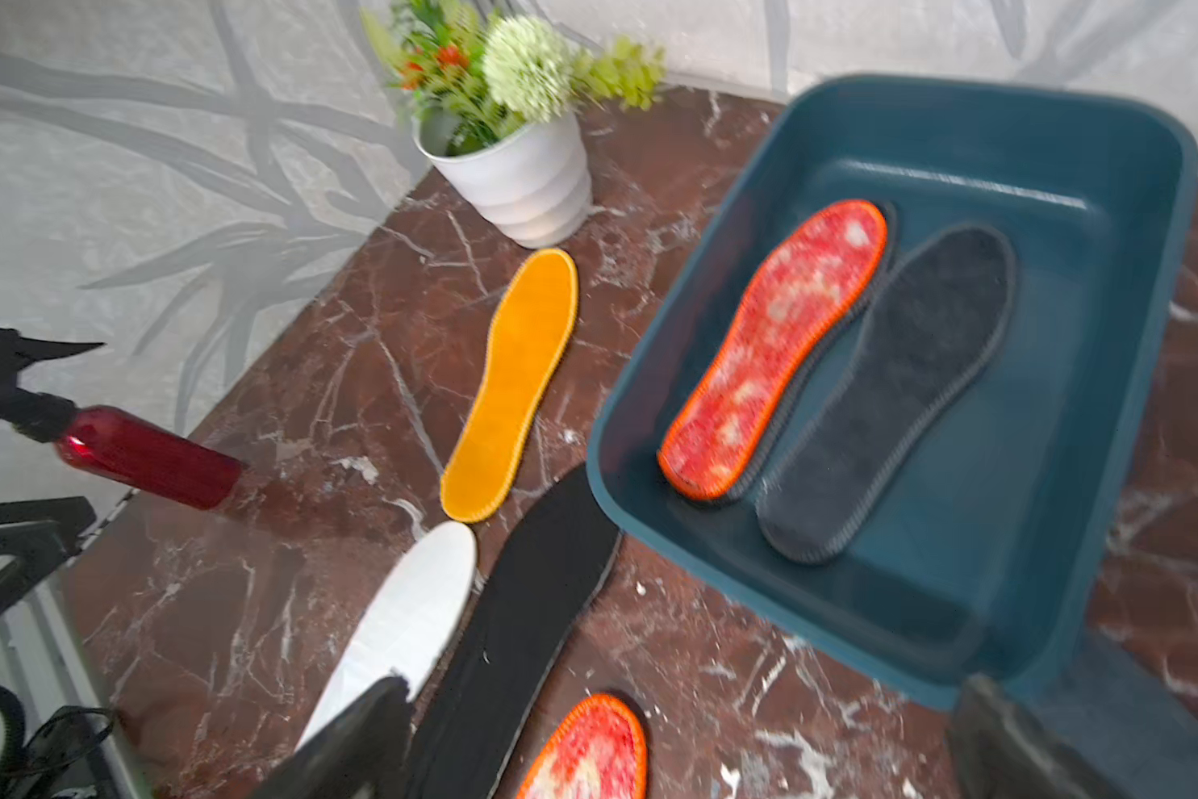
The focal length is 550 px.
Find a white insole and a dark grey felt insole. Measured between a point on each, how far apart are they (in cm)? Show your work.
White insole: pixel (406, 627), depth ≈ 37.2 cm
Dark grey felt insole: pixel (933, 324), depth ≈ 35.8 cm
Offset in the image plane ≈ 40.1 cm
Depth offset = 37.2 − 35.8 = 1.4 cm
Distance = √(offset in the image plane² + depth offset²) = √(40.1² + 1.4²) = 40.1 cm
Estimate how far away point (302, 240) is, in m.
0.624
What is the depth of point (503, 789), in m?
0.315
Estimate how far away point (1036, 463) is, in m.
0.310
